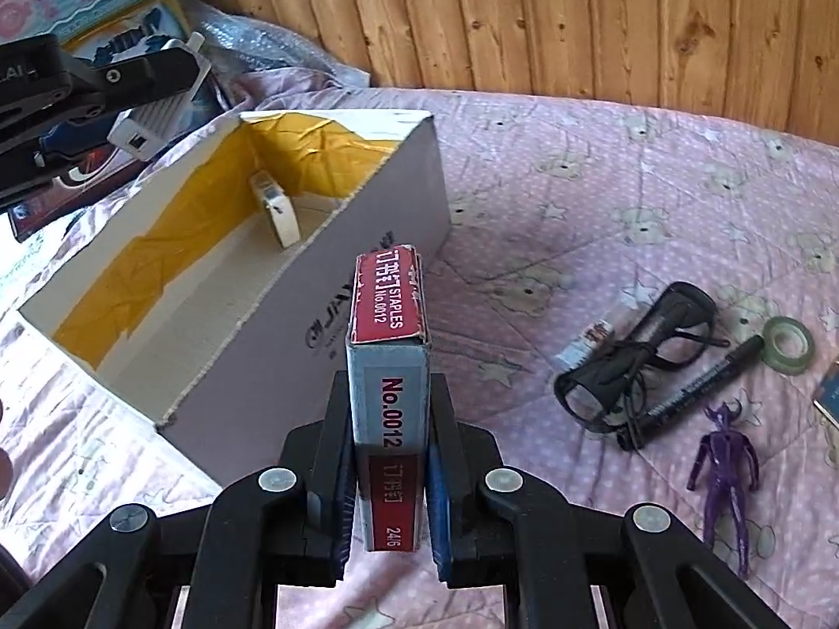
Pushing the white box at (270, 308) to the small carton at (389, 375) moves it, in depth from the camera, closer
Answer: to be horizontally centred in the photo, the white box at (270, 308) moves right.
